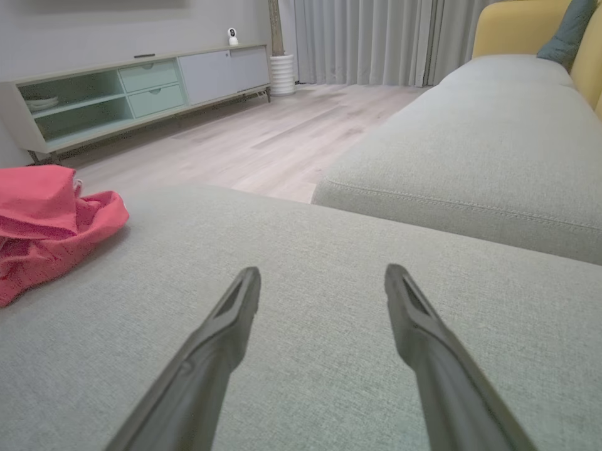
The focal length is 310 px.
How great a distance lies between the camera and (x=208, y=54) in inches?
96.06

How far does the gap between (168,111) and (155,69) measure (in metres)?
0.269

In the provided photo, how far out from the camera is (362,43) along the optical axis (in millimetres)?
3491

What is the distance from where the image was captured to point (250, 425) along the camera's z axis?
0.172 meters

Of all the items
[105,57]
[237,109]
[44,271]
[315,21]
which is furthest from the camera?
[315,21]

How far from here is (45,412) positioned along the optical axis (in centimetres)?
20.0

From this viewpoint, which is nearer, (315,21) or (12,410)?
(12,410)

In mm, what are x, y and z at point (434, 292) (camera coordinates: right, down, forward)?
(110, 56, 246)

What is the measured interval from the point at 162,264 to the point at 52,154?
193.3 cm

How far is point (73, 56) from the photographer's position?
6.721ft

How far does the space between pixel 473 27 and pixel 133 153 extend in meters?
3.141

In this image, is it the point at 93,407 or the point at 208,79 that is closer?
the point at 93,407

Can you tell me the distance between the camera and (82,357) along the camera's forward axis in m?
0.235

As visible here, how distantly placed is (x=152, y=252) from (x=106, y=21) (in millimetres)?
2536

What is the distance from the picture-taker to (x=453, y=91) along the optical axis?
1074 millimetres

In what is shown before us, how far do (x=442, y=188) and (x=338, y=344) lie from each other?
379mm

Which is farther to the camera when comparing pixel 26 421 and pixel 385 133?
pixel 385 133

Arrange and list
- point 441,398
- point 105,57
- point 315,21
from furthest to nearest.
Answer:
1. point 315,21
2. point 105,57
3. point 441,398

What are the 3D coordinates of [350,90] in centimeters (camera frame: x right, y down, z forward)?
(53.7, -143.9, 339.3)

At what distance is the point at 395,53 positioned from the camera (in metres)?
3.350

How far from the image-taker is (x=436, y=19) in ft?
9.933

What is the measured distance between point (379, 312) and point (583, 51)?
2003 millimetres

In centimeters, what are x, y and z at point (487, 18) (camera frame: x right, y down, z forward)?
(130.6, -145.5, 215.9)
